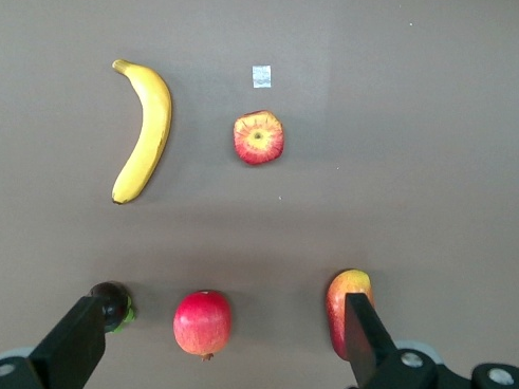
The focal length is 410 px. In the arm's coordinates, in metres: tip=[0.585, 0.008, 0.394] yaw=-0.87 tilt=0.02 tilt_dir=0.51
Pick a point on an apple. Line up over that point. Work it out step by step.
Apple: at (257, 129)
Going straight down, the gripper lands at: (244, 176)
Offset right in the image ≈ 0.018 m
Offset up in the image ≈ 0.065 m
Image right, in the arm's axes = (cos(yaw), sin(yaw)) = (cos(-0.87), sin(-0.87)) = (0.645, -0.764)
Image up, in the arm's axes = (-sin(yaw), cos(yaw)) = (0.764, 0.645)
Move = offset right × image right + offset up × image up = 0.018 × (0.645, -0.764) + 0.065 × (0.764, 0.645) = (0.061, 0.028) m
New position = tip + move = (0.585, 0.008) + (0.061, 0.028) = (0.646, 0.036) m
Distance to move = √(0.061² + 0.028²) = 0.067 m
Lined up before moving (within 0.02 m)? 0.067 ≥ 0.02, so no
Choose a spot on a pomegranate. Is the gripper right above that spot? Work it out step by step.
Pomegranate: at (203, 313)
Going straight down, the gripper lands at: (244, 176)
Offset right in the image ≈ -0.054 m
Offset up in the image ≈ -0.165 m
Image right, in the arm's axes = (cos(yaw), sin(yaw)) = (cos(-0.87), sin(-0.87)) = (0.645, -0.764)
Image up, in the arm's axes = (-sin(yaw), cos(yaw)) = (0.764, 0.645)
Move = offset right × image right + offset up × image up = -0.054 × (0.645, -0.764) + (-0.165) × (0.764, 0.645) = (-0.161, -0.065) m
New position = tip + move = (0.585, 0.008) + (-0.161, -0.065) = (0.424, -0.057) m
Distance to move = √((-0.161)² + (-0.065)²) = 0.174 m
Lined up (within 0.02 m)? 0.174 ≥ 0.02, so no
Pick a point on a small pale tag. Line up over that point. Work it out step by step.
Small pale tag: at (260, 71)
Going straight down, the gripper lands at: (244, 176)
Offset right in the image ≈ 0.025 m
Offset up in the image ≈ 0.143 m
Image right, in the arm's axes = (cos(yaw), sin(yaw)) = (cos(-0.87), sin(-0.87)) = (0.645, -0.764)
Image up, in the arm's axes = (-sin(yaw), cos(yaw)) = (0.764, 0.645)
Move = offset right × image right + offset up × image up = 0.025 × (0.645, -0.764) + 0.143 × (0.764, 0.645) = (0.125, 0.073) m
New position = tip + move = (0.585, 0.008) + (0.125, 0.073) = (0.710, 0.081) m
Distance to move = √(0.125² + 0.073²) = 0.145 m
Lined up before moving (within 0.02 m)? 0.145 ≥ 0.02, so no
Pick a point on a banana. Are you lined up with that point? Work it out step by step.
Banana: at (151, 91)
Going straight down, the gripper lands at: (244, 176)
Offset right in the image ≈ -0.117 m
Offset up in the image ≈ 0.116 m
Image right, in the arm's axes = (cos(yaw), sin(yaw)) = (cos(-0.87), sin(-0.87)) = (0.645, -0.764)
Image up, in the arm's axes = (-sin(yaw), cos(yaw)) = (0.764, 0.645)
Move = offset right × image right + offset up × image up = -0.117 × (0.645, -0.764) + 0.116 × (0.764, 0.645) = (0.013, 0.164) m
New position = tip + move = (0.585, 0.008) + (0.013, 0.164) = (0.598, 0.172) m
Distance to move = √(0.013² + 0.164²) = 0.165 m
Lined up (within 0.02 m)? 0.165 ≥ 0.02, so no
